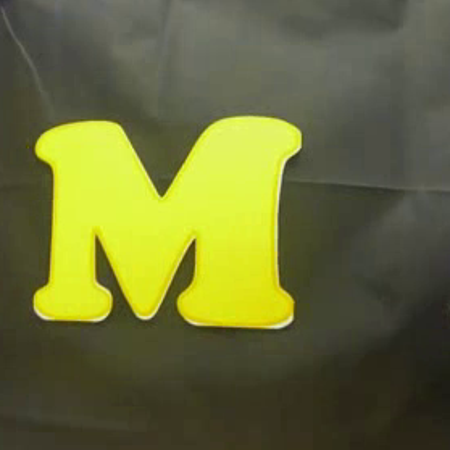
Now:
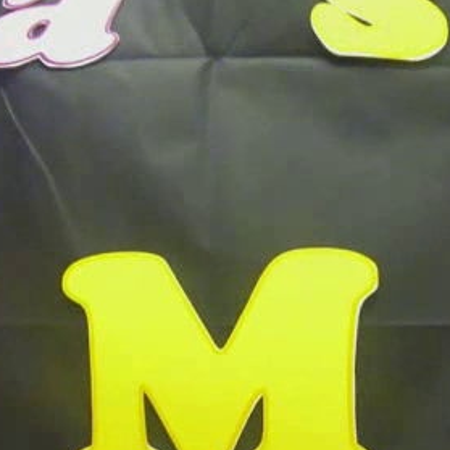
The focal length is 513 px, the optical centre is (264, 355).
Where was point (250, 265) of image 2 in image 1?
[191, 129]
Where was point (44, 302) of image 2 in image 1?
[20, 166]
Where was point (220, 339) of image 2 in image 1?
[162, 188]
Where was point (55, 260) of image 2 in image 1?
[33, 133]
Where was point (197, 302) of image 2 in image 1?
[145, 159]
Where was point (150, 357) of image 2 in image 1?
[103, 204]
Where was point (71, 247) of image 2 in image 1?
[48, 123]
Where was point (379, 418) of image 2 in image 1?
[301, 266]
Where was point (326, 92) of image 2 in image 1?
[273, 3]
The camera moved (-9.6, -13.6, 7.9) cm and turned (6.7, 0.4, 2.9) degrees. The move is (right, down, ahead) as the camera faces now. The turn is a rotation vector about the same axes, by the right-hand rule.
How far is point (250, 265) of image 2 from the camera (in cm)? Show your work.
Match in image 1: (191, 129)
Lens distortion: too large to triangulate
Depth by eye ≈ 56.6 cm
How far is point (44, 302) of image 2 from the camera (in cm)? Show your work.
Match in image 1: (20, 166)
Lens distortion: too large to triangulate
Depth by eye ≈ 56.9 cm
